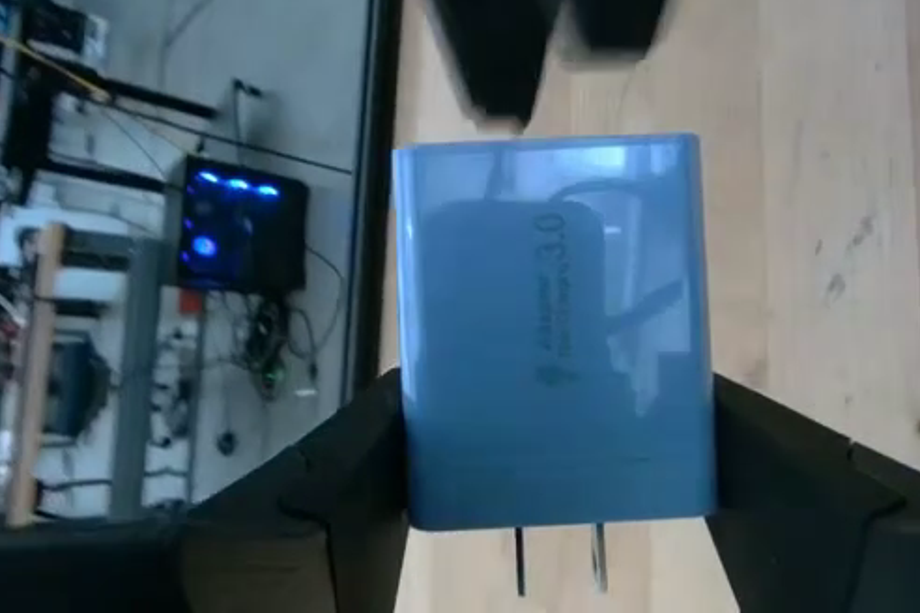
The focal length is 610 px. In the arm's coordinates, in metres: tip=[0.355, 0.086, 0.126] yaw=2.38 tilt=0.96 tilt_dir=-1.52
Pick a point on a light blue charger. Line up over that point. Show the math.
Light blue charger: at (554, 322)
Spot straight below the gripper: (547, 388)
Error right in the image ≈ 0.019 m
Error up in the image ≈ 0.007 m
Image right, in the arm's axes = (cos(yaw), sin(yaw)) = (cos(2.38), sin(2.38)) = (-0.724, 0.690)
Image up, in the arm's axes = (-sin(yaw), cos(yaw)) = (-0.690, -0.724)
Move = error right · image right + error up · image up = 0.019 · (-0.724, 0.690) + 0.007 · (-0.690, -0.724) = (-0.019, 0.008) m
New position = tip + move = (0.355, 0.086) + (-0.019, 0.008) = (0.336, 0.094) m
Distance to move = √((-0.019)² + 0.008²) = 0.021 m
Already lined up (within 0.02 m)? 0.021 ≥ 0.02, so no
